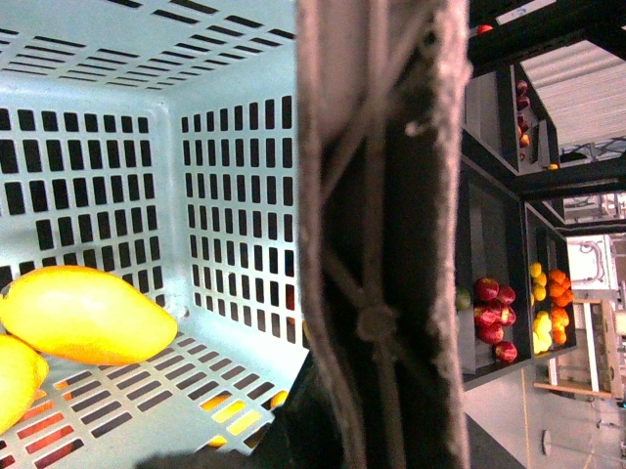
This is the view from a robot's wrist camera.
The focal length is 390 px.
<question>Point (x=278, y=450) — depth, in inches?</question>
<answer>2.2 in</answer>
